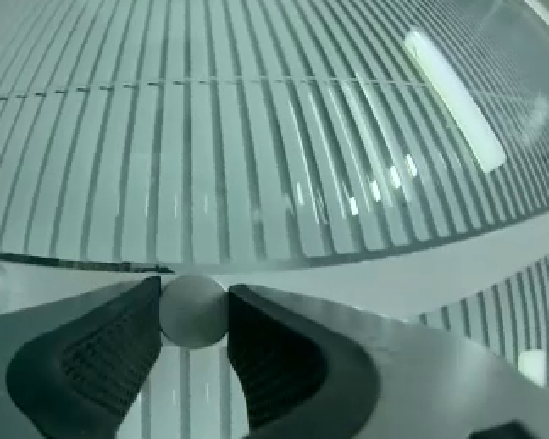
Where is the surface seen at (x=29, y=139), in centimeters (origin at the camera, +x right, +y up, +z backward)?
(-19.5, 5.5, -13.8)

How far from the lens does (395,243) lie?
194 millimetres

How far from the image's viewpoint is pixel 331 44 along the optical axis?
241 millimetres

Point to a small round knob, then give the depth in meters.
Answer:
(192, 314), 0.107 meters

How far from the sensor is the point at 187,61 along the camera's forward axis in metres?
0.193

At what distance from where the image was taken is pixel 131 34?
18.6 cm

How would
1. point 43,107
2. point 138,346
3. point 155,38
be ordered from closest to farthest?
point 138,346, point 43,107, point 155,38

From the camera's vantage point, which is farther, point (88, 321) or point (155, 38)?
point (155, 38)

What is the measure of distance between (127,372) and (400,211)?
19.9 cm

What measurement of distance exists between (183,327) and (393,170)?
0.191m

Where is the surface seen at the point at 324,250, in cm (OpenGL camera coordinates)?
(3.3, -2.0, -17.9)

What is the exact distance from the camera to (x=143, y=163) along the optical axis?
16.1cm

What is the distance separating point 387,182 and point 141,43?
0.849 ft

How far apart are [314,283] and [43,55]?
321 mm

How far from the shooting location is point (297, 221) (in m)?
0.180

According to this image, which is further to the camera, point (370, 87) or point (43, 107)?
point (370, 87)

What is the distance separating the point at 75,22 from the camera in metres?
0.173

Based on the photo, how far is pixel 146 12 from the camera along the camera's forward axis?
0.199 meters
